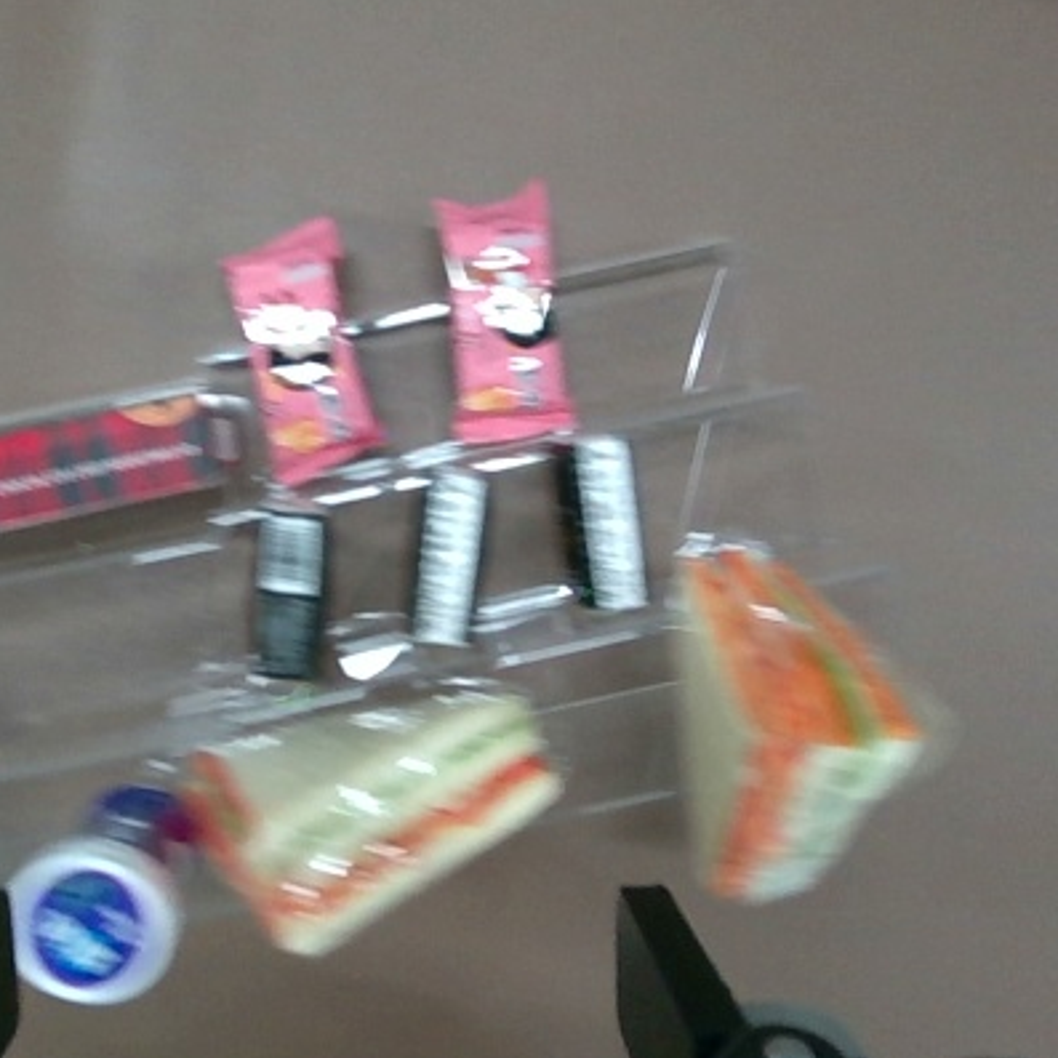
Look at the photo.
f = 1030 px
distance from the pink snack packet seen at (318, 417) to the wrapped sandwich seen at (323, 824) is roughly 22.7cm
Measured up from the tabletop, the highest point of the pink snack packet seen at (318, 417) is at 6.6cm.
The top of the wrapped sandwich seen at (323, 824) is 25.7cm above the tabletop.
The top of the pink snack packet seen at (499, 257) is 6.6cm above the tabletop.
